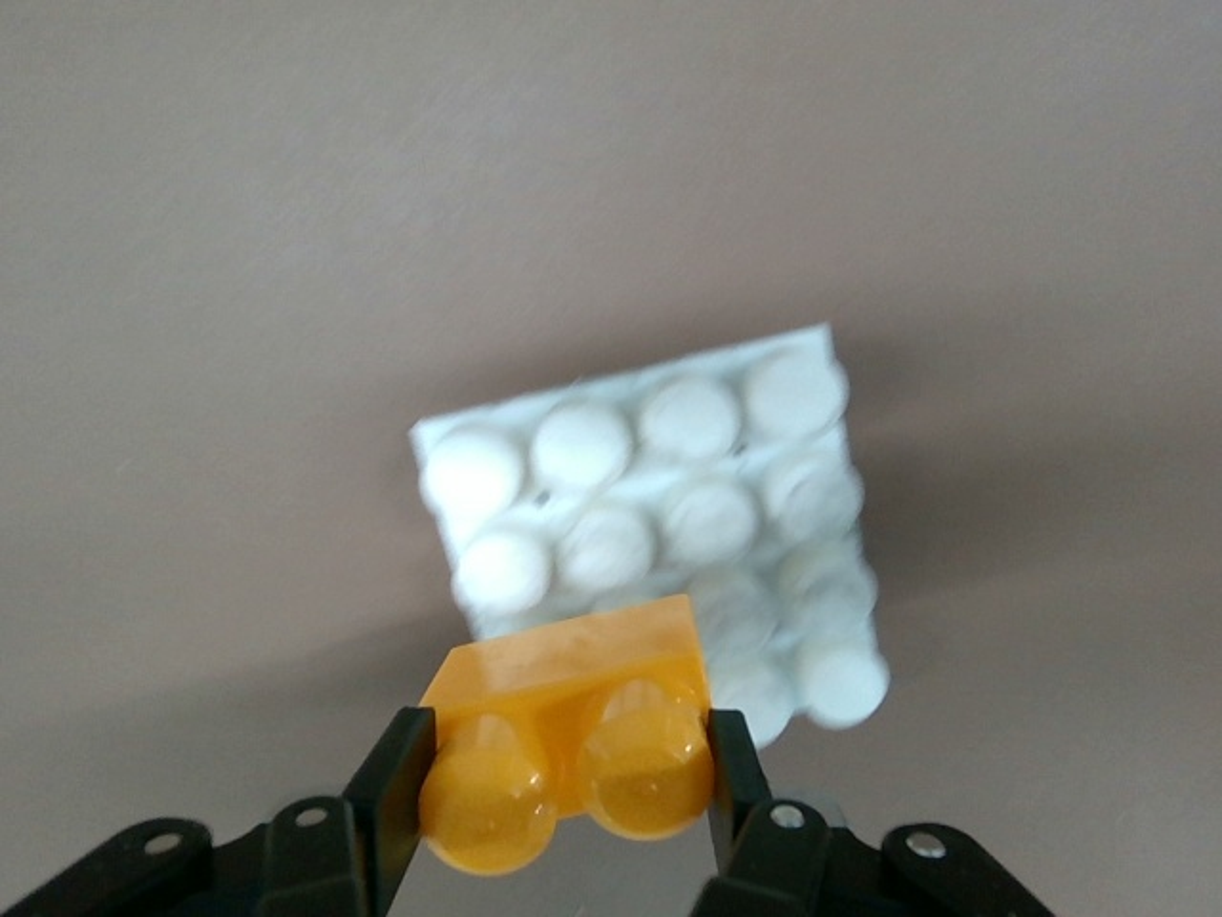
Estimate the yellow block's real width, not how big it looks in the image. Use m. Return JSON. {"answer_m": 0.057}
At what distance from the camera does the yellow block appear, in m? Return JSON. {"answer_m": 0.157}
